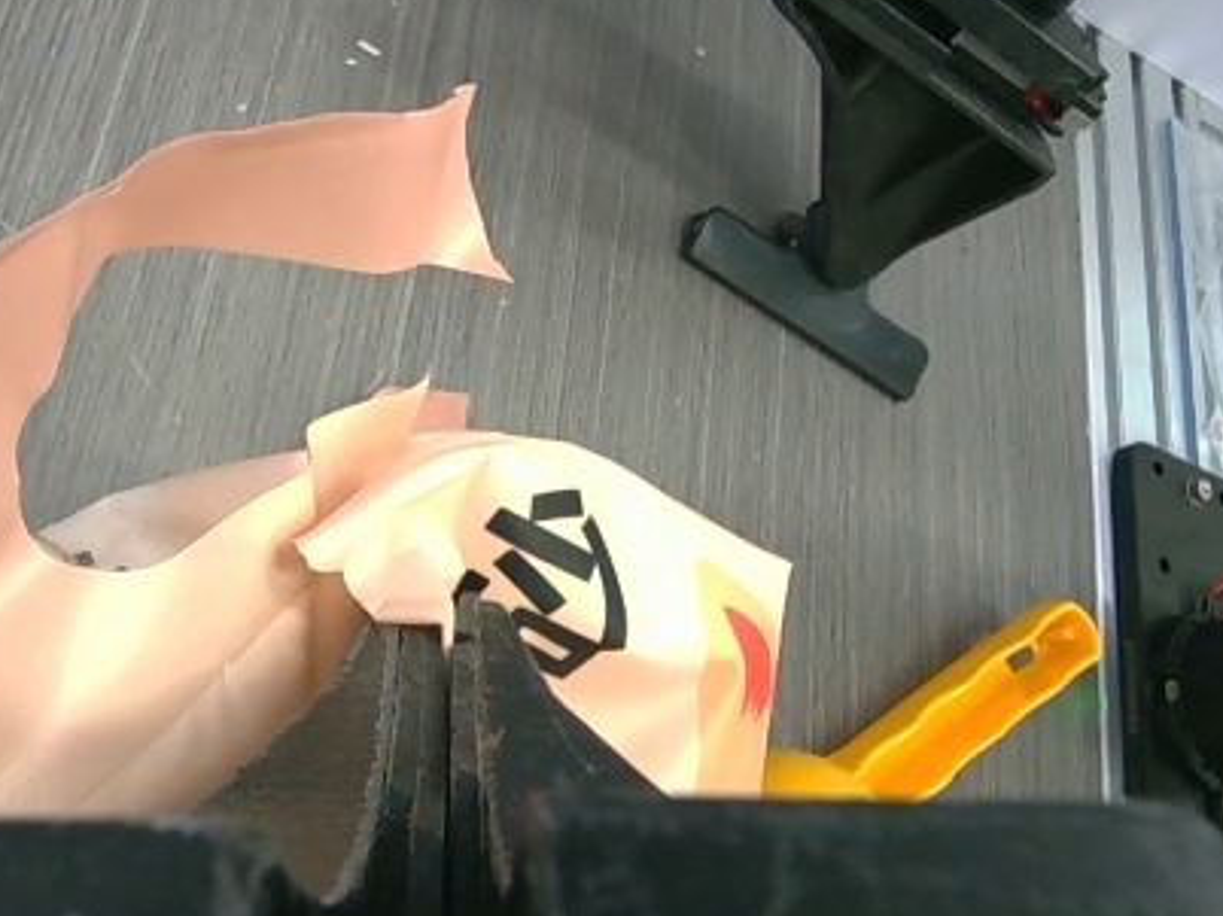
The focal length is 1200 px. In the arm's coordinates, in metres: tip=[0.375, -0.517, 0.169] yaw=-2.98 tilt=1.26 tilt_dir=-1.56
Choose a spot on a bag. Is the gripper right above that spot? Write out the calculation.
Bag: pixel (278, 555)
Where the gripper would land: (173, 751)
Error right in the image: about -0.020 m, after correcting for the viewing angle (in raw pixels, the point is right of the landing spot)
Error up in the image: about 0.007 m
Image right, in the arm's axes = (cos(yaw), sin(yaw)) = (cos(-2.98), sin(-2.98)) = (-0.987, -0.161)
Image up, in the arm's axes = (-sin(yaw), cos(yaw)) = (0.161, -0.987)
Move = error right * image right + error up * image up = -0.020 * (-0.987, -0.161) + 0.007 * (0.161, -0.987) = (0.021, -0.004) m
Goal = tip + move = (0.375, -0.517) + (0.021, -0.004) = (0.396, -0.521) m
Distance to move = sqrt(0.021^2 + (-0.004)^2) = 0.021 m
Lined up (within 0.02 m)? 0.021 >= 0.02, so no
